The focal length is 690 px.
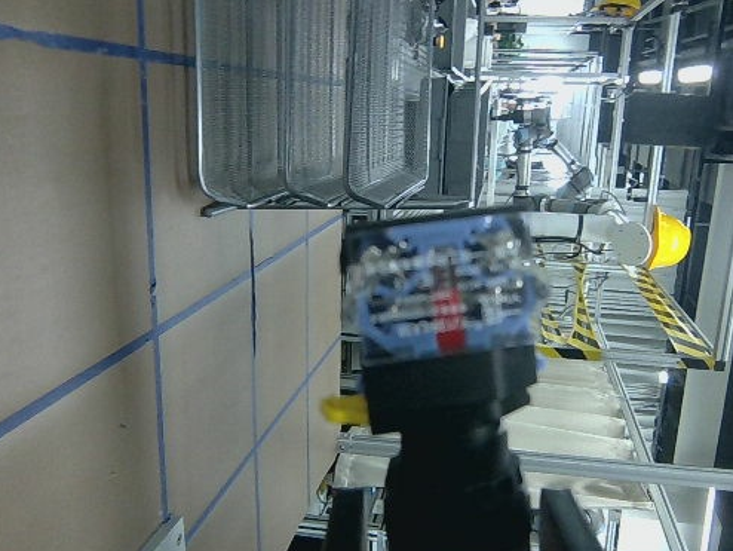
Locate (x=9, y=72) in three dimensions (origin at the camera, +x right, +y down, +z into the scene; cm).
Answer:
(-21.6, -12.3, 42.9)

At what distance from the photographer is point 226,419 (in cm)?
81.1

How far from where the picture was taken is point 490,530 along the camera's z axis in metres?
0.121

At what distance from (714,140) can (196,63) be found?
1.674 ft

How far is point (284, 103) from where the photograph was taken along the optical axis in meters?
0.682

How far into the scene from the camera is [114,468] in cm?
57.8

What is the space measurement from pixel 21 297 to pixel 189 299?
0.244 metres

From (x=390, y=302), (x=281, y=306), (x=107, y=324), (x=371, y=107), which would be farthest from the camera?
(x=281, y=306)

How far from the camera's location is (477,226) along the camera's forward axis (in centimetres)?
11.6

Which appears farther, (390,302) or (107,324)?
(107,324)

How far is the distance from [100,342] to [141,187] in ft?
0.441

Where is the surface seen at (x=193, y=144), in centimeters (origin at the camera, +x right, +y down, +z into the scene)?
(-16.8, -12.7, 67.9)

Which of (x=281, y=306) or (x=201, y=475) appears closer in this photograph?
(x=201, y=475)

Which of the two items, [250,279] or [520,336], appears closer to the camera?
[520,336]

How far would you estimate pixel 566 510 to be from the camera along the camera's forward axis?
141 millimetres

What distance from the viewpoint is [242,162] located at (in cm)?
75.1

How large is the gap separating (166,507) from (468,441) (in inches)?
24.58

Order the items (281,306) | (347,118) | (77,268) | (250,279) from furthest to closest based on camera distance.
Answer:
(281,306)
(250,279)
(347,118)
(77,268)

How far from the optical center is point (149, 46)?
0.586 metres

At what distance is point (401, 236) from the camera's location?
0.380 feet

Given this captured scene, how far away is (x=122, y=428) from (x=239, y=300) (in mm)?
268

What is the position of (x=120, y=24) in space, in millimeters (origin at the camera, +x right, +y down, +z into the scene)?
(-189, -193, 542)
